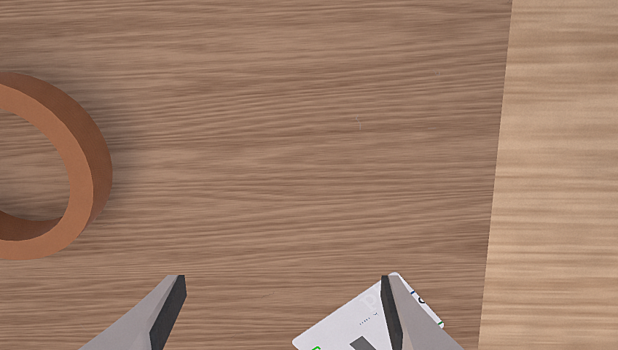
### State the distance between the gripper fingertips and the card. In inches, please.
6.2 in

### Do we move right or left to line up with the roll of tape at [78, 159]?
left

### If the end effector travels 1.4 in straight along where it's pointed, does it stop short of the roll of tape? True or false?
true

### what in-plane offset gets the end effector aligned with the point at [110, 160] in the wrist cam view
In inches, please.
4.1 in to the left, 0.3 in up

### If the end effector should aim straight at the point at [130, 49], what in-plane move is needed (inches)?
3.3 in to the left, 2.7 in up

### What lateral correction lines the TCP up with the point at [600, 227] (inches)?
7.0 in to the right

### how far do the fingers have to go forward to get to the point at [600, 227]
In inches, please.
4.3 in

